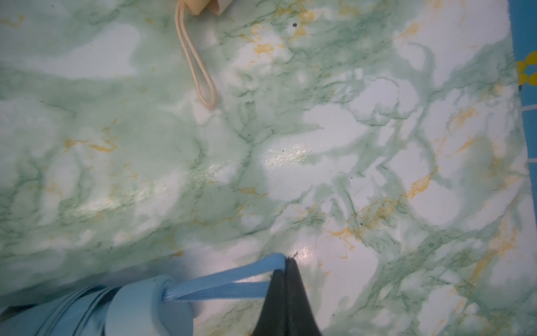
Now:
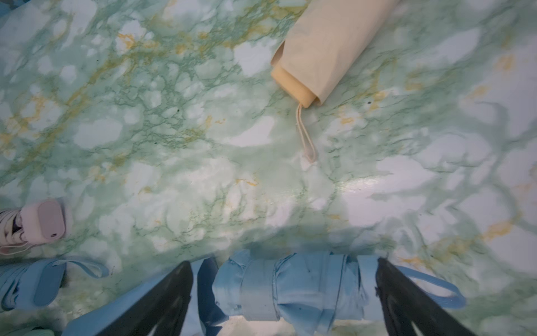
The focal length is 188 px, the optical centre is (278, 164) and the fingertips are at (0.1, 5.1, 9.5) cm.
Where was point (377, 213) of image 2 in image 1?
[304, 181]
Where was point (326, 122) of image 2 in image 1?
[232, 47]
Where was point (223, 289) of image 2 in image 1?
out of view
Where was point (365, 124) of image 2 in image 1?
[290, 56]
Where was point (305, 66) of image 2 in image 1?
out of view
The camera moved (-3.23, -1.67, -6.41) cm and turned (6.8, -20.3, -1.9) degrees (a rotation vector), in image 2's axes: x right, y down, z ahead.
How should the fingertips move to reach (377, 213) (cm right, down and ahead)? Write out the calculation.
In image 1: (304, 181)
Lens distortion: small
Corrected for the turn = (304, 181) rotated by (-6.8, 20.3, 1.9) degrees = (379, 210)
Shift in y = 210 - 213 = -3 px, too small to triangulate
Depth ~ 18.8 cm
Right of the camera ~ 9.8 cm
Down from the camera ~ 4.6 cm
Offset = (right, down, depth) - fingertips = (9.8, 4.6, 18.8) - (0.1, 5.1, 9.5) = (9.7, -0.5, 9.3) cm
Would the fingertips close on that exact spot? no
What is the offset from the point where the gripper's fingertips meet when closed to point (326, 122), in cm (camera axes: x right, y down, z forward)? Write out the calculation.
In image 1: (232, 47)
Lens distortion: small
Corrected for the turn = (232, 47) rotated by (-6.8, 20.3, 1.9) degrees = (304, 78)
Shift in y = 78 - 122 = -44 px
Pixels from centre = 78 - 164 = -86 px
Depth = (focal length * move down - pixels from centre * move ahead) / shift = (188 * (-1.67) - (-86) * (-6.41)) / (-44) = (-313.96 - 551.26) / (-44) = -865.22 / (-44) = 19.7 cm
Right of the camera ~ 5.0 cm
Down from the camera ~ -4.1 cm
Offset = (right, down, depth) - fingertips = (5.0, -4.1, 19.7) - (0.1, 5.1, 9.5) = (4.9, -9.2, 10.2) cm
Would the fingertips close on that exact spot? no
